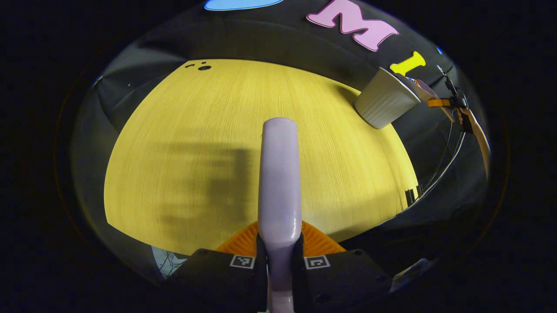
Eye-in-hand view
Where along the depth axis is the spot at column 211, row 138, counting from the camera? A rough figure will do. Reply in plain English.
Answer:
Measured from the camera, the spot at column 211, row 138 is 24 cm away.
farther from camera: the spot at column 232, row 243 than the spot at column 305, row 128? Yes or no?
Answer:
no
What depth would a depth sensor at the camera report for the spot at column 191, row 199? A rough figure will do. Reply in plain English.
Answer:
The spot at column 191, row 199 lies at roughly 18 cm from the camera.
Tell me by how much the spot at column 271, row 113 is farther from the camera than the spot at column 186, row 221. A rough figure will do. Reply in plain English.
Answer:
The depth gap between the spot at column 186, row 221 and the farther spot at column 271, row 113 is 15 cm.
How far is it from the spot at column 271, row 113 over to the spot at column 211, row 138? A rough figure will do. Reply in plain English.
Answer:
Taking depth into account, the spot at column 271, row 113 and the spot at column 211, row 138 are 15 cm apart.
